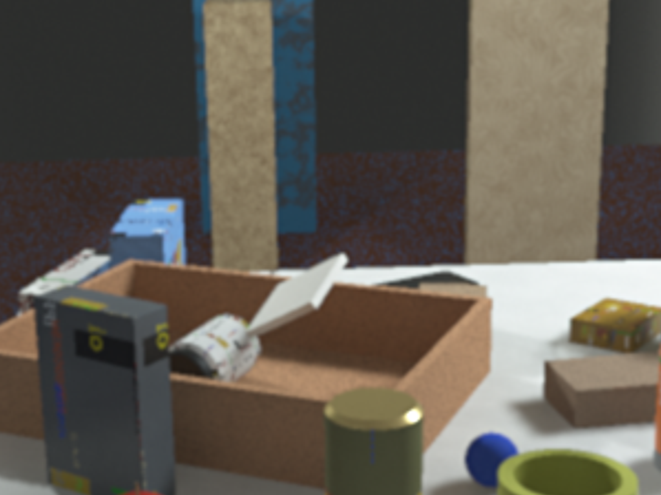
The depth at the box at pixel (615, 325) is fifty-one inches.
The estimated distance from the box at pixel (615, 325) to the jar at pixel (215, 352) is sixteen inches.
The ball at pixel (487, 458) appears at a camera distance of thirty-nine inches.
As for point (292, 359) and point (639, 460), the farther away is point (292, 359).
Point (25, 401) has a depth from the camera of forty-four inches.
The distance between the lens and the jar at pixel (215, 352) is forty-six inches.
